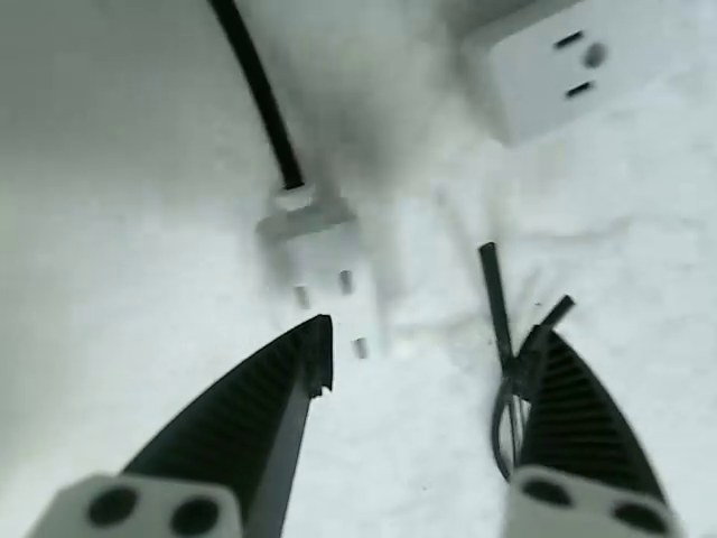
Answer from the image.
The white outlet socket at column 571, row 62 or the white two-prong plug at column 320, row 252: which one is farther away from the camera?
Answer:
Farther: the white two-prong plug
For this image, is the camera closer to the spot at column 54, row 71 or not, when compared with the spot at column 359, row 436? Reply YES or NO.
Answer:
YES
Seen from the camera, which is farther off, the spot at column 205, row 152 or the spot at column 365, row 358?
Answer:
Looks like the spot at column 365, row 358.
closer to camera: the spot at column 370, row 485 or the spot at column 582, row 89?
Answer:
That's the spot at column 582, row 89.
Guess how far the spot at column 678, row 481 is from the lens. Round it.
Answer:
9 in, roughly.
